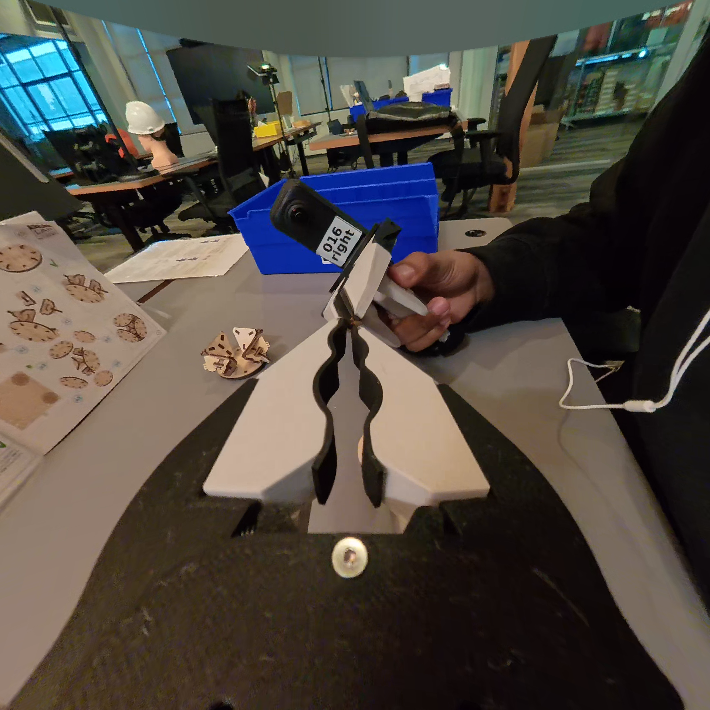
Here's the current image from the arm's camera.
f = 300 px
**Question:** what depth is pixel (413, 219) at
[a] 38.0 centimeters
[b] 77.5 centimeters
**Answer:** a

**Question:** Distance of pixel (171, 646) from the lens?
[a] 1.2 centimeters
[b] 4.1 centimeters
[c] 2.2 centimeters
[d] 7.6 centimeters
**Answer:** b

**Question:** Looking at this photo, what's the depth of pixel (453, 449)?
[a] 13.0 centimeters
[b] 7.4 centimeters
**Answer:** b

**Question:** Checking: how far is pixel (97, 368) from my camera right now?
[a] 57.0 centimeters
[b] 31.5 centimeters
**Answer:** b

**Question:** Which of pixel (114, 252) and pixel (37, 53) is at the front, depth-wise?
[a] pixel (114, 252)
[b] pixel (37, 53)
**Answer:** a

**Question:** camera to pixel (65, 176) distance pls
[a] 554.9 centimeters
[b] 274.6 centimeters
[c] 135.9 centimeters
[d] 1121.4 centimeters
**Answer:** b

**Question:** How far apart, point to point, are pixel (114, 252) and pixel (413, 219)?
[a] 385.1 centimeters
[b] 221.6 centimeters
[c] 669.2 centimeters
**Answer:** a

